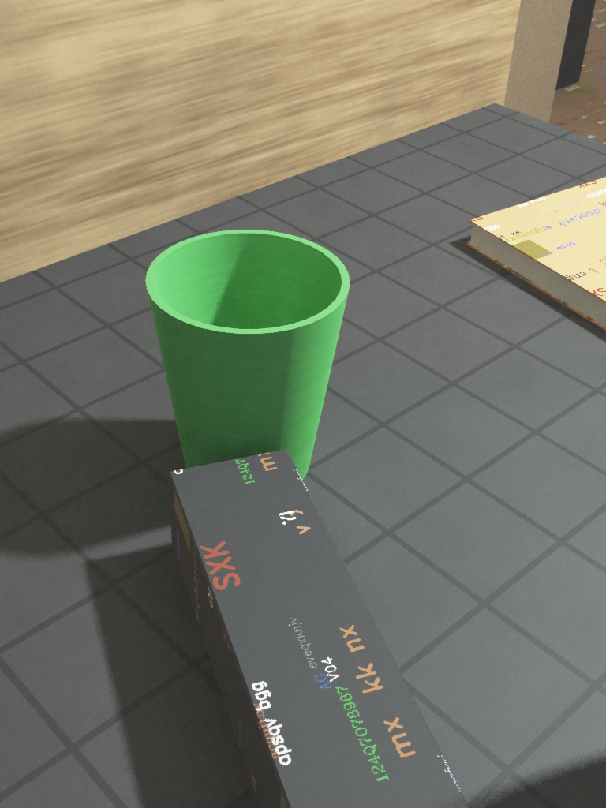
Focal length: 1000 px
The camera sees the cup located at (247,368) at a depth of 356 millimeters.
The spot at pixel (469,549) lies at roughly 391 millimeters from the camera.
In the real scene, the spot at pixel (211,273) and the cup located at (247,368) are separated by 67 millimeters, point to point.
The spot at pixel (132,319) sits 512 millimeters from the camera.
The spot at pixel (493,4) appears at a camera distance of 714 millimeters.
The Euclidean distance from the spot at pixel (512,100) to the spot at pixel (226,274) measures 1389 millimeters.
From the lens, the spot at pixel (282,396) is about 370 millimeters away.
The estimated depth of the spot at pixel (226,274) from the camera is 409 millimeters.
